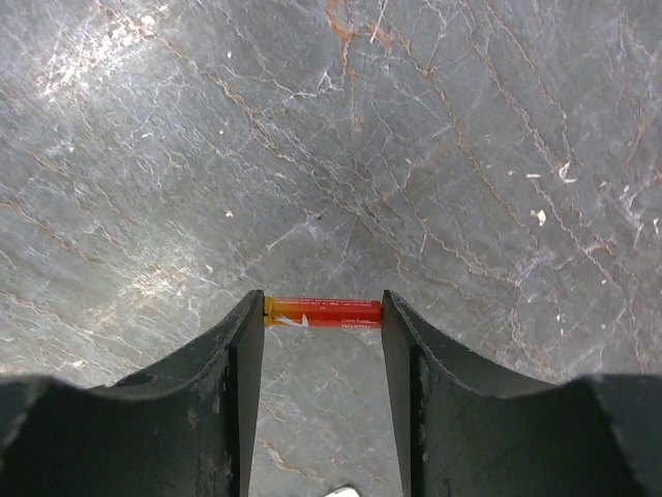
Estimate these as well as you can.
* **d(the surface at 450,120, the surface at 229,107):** 3.8 inches.
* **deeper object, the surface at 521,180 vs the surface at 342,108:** The surface at 521,180.
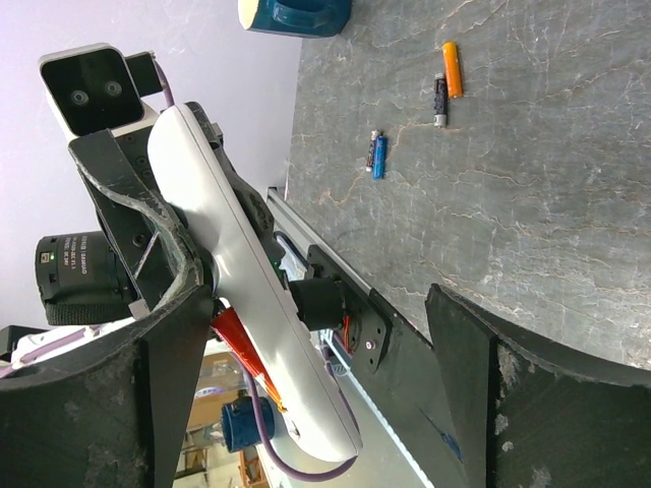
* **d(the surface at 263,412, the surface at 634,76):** 29.2 inches.
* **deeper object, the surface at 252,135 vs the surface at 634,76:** The surface at 252,135.
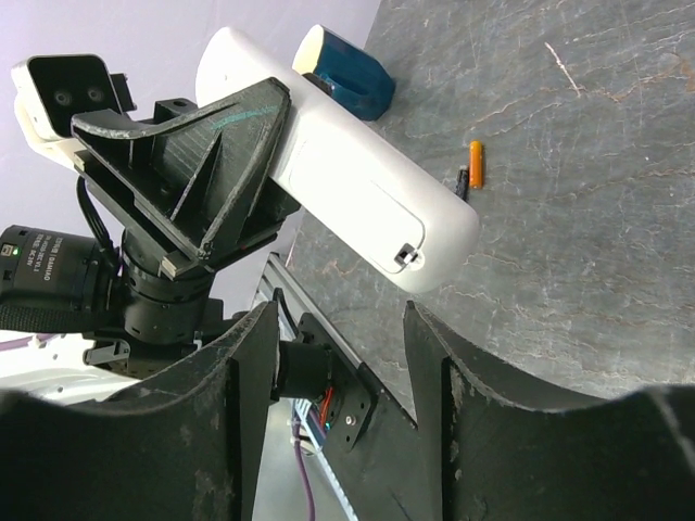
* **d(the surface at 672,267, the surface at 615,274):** 1.2 inches.
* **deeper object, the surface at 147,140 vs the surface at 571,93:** The surface at 571,93.
